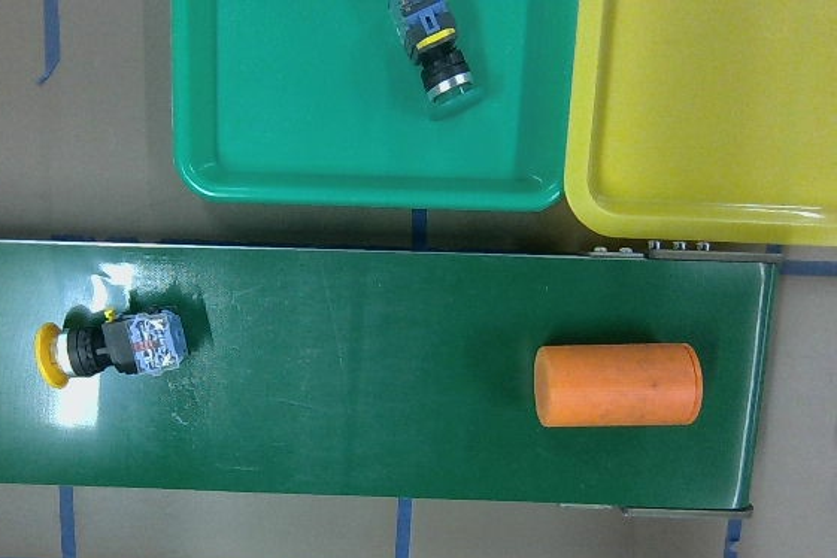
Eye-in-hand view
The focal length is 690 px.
Length of the orange cylinder near (636, 384) (longest side) (centimetres)? Roughly is fine.
Answer:
9
How much jaw opening does the orange cylinder near (636, 384) require (centimetres)? Roughly is fine.
Answer:
5
